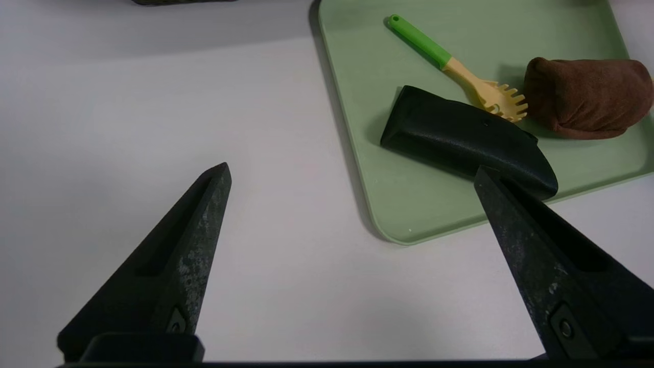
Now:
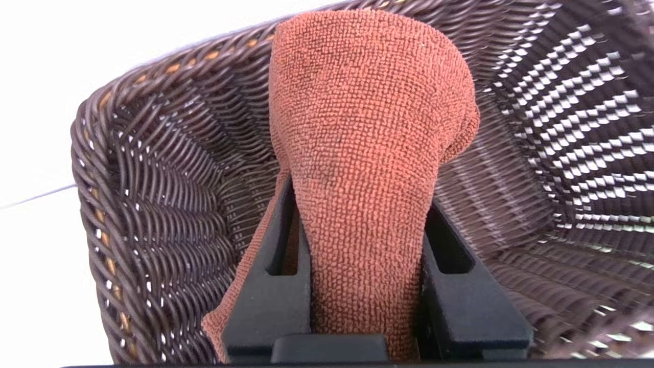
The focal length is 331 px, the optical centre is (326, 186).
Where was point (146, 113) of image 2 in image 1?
out of view
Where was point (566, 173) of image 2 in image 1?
out of view
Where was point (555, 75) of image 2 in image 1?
out of view
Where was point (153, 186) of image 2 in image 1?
out of view
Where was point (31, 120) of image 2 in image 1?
out of view
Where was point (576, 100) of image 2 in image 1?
out of view
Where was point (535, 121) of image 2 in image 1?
out of view
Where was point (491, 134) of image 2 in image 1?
out of view
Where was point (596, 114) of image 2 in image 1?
out of view
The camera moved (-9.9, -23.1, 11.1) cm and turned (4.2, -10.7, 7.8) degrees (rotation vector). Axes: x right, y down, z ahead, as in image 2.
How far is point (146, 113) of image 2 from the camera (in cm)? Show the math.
Same point in image 1: out of view, so can't triangulate
Depth ~ 16.8 cm
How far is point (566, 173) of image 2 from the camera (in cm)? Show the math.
Same point in image 1: out of view, so can't triangulate
Depth ~ 22.5 cm
